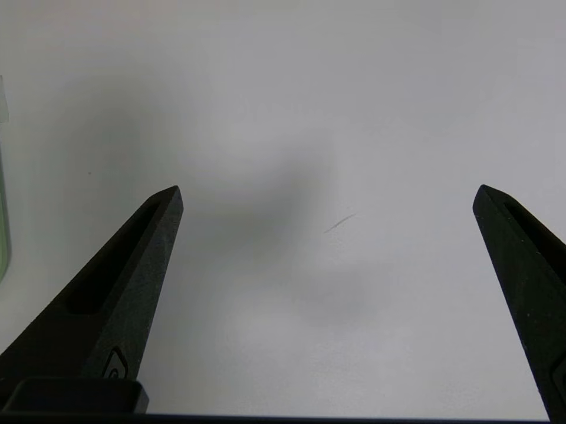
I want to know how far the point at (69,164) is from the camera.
About 23.8 cm
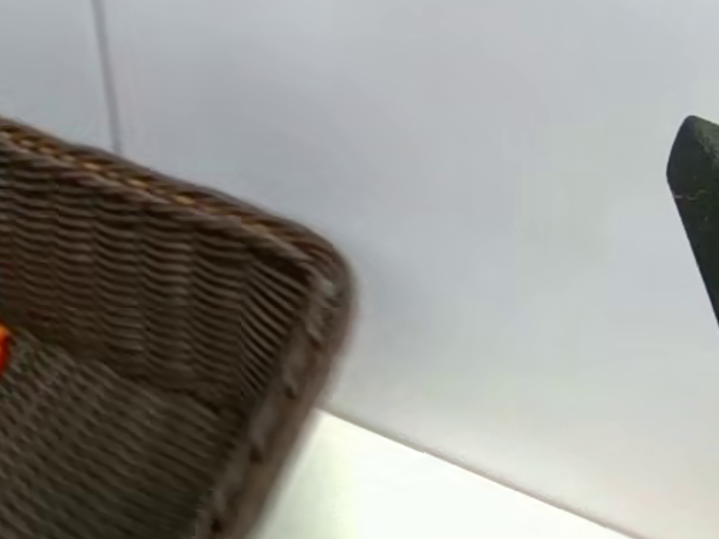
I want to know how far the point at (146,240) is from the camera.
About 35.7 cm
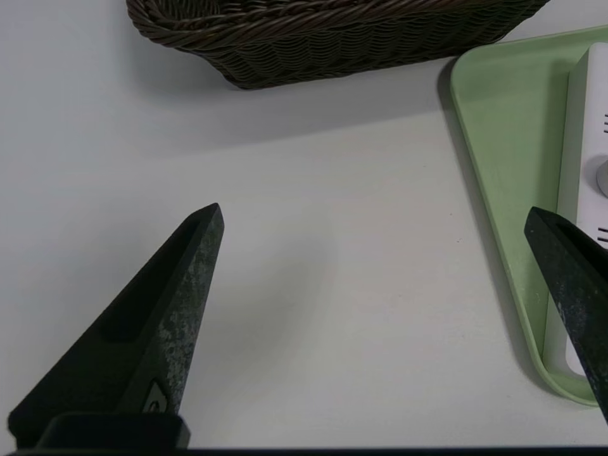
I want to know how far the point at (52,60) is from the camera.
About 37.8 cm
